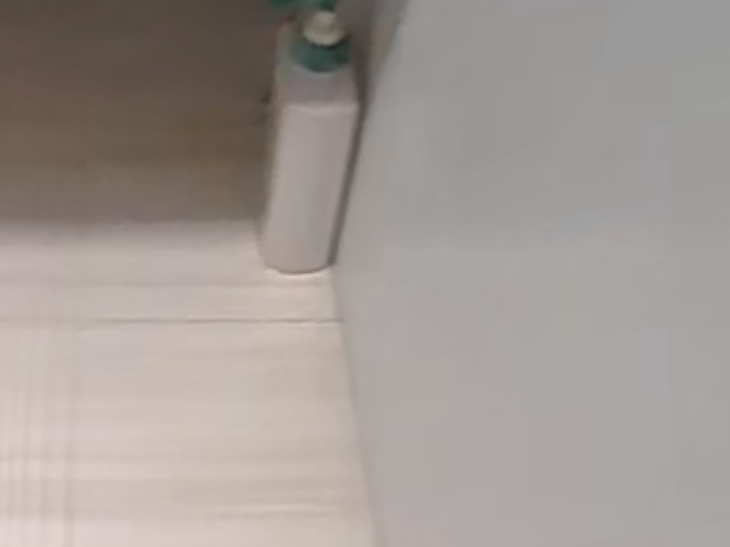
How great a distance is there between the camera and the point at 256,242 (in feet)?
3.119

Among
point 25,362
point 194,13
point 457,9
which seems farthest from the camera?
point 194,13

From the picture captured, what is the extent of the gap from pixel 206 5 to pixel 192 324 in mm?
267

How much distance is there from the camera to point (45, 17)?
40.45 inches

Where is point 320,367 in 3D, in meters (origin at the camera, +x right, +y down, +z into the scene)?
(-0.031, 0.065, 0.907)

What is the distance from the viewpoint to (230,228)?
0.971 metres

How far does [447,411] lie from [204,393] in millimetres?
165

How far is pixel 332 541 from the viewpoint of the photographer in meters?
0.835

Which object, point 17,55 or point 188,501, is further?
point 17,55

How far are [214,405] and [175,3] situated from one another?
335 millimetres

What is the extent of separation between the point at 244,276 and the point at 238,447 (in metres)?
0.139

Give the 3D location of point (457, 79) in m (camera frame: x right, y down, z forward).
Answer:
(0.057, -0.120, 0.814)

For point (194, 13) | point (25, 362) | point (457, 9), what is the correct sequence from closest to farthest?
point (457, 9), point (25, 362), point (194, 13)

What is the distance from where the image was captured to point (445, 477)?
850 millimetres

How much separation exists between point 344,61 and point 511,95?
0.358 ft

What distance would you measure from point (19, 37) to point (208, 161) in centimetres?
18.5

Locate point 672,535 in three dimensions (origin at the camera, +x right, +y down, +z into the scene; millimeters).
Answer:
(178, 153, 790)

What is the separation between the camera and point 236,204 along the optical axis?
3.240ft

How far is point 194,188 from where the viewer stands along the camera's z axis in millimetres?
1000

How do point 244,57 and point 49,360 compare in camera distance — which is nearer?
point 49,360

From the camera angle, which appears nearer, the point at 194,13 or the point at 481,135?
the point at 481,135

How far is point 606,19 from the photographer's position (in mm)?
761

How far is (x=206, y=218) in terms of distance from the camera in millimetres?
976
